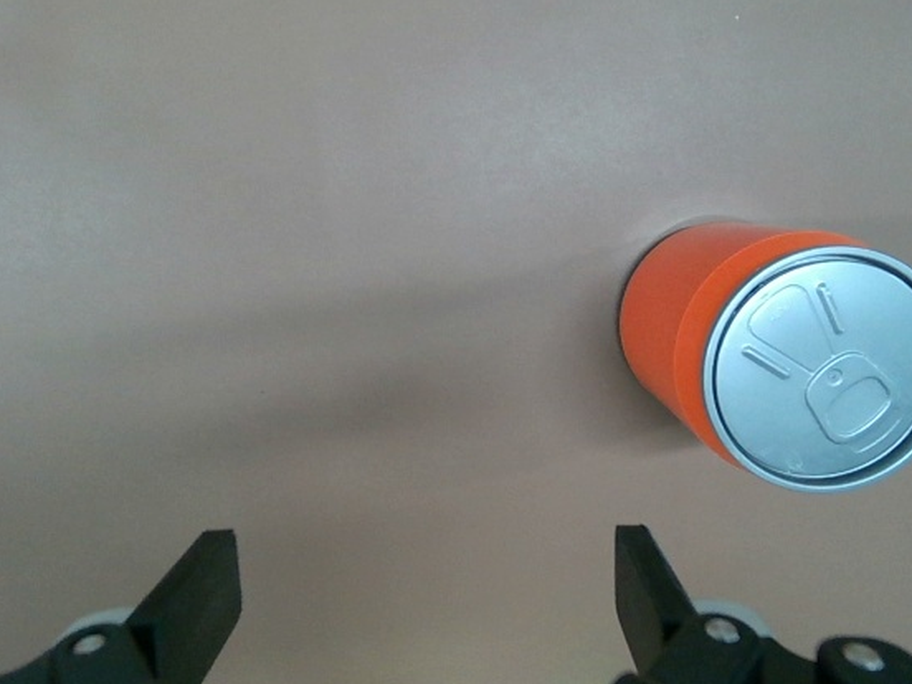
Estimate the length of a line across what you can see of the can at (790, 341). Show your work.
True size ≈ 16.6 cm
Edge pixels: (730, 462), (844, 234)
Apparent size = √((844 − 730)² + (462 − 234)²) = 255 px
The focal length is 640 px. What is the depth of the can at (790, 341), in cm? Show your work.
Depth = focal length × true size ÷ apparent size = 640 × 16.6 ÷ 255 = 41.7 cm
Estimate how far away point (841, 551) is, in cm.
64.8
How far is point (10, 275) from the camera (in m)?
0.615
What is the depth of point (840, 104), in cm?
58.3
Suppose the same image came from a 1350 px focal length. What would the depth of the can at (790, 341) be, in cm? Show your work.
Depth = focal length × true size ÷ apparent size = 1350 × 16.6 ÷ 255 = 87.9 cm
